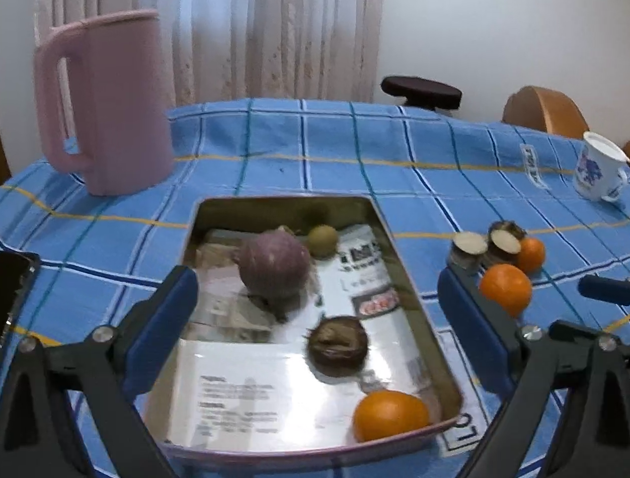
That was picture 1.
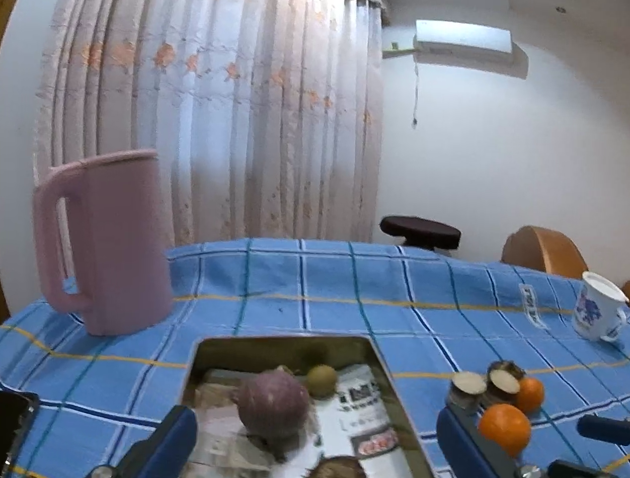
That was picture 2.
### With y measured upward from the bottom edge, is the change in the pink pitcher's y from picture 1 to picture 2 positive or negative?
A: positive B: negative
B

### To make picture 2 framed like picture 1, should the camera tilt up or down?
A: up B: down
B

